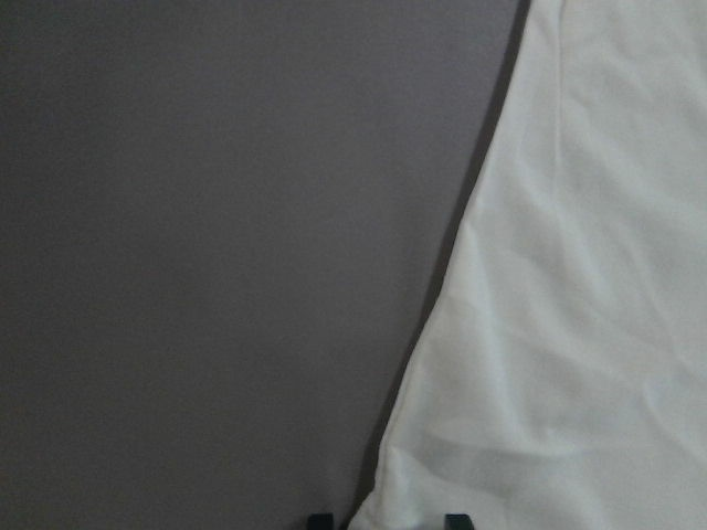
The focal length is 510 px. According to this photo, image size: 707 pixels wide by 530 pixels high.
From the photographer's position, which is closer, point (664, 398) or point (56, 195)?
point (56, 195)

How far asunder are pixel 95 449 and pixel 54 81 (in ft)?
0.336

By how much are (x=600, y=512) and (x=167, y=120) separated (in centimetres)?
18.0

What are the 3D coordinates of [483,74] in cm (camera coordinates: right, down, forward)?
(4.1, -6.1, 16.1)

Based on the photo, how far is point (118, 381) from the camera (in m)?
0.144

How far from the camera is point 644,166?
168mm

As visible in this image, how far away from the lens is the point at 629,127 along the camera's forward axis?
0.549ft

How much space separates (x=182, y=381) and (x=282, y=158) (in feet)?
0.231

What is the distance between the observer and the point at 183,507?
14.7 centimetres

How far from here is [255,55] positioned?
0.150m

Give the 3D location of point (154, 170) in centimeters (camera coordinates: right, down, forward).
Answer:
(-5.6, -2.8, 14.5)

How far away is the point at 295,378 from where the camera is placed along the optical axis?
5.98 inches

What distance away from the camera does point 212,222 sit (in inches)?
5.82

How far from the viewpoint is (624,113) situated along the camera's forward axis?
167mm

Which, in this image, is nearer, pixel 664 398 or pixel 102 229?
pixel 102 229

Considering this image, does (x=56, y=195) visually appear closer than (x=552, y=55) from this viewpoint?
Yes

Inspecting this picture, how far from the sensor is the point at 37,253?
0.140 meters

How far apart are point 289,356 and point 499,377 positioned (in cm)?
6.5

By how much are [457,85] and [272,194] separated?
67 mm

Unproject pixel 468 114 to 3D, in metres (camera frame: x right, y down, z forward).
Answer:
(0.036, -0.048, 0.161)
